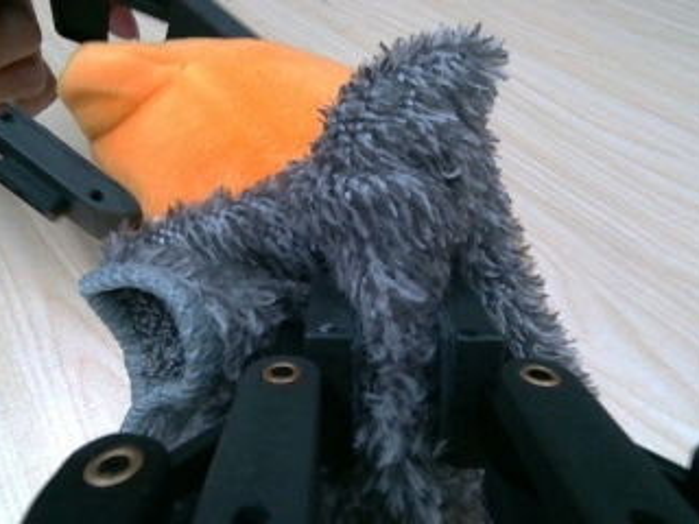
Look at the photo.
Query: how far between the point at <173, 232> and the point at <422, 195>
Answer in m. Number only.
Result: 0.050
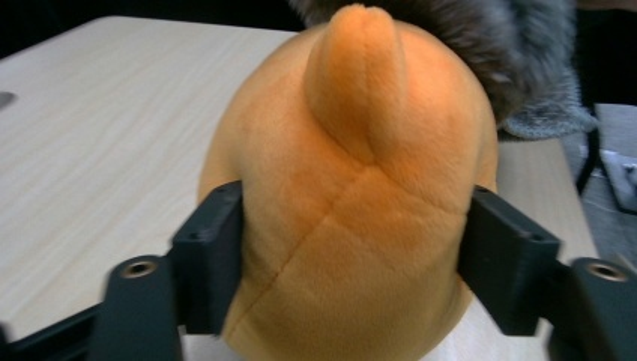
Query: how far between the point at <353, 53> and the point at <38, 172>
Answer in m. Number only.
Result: 0.284
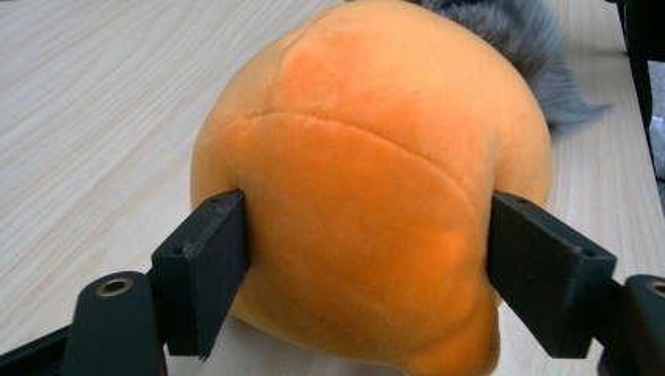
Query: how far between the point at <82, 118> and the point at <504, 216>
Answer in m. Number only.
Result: 0.244
